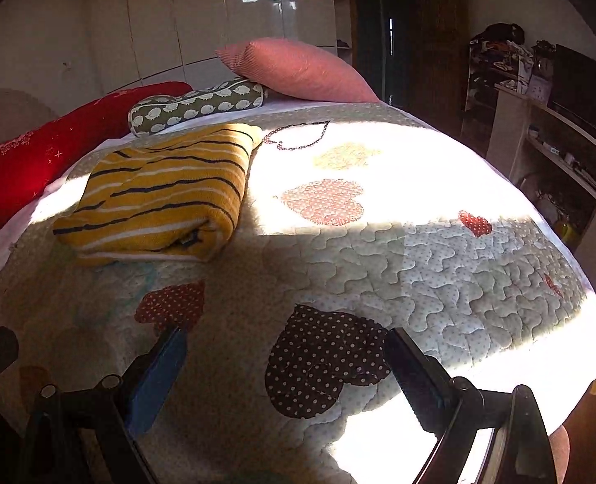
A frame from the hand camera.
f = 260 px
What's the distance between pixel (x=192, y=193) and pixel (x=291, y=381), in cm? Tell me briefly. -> Estimated: 15.7 centimeters.
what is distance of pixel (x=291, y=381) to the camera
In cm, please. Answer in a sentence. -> It's roughly 12.4 centimeters from the lens.
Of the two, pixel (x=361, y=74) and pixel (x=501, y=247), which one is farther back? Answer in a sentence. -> I'd go with pixel (x=361, y=74).
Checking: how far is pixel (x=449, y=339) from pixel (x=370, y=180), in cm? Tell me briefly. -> Estimated: 20.2 centimeters.
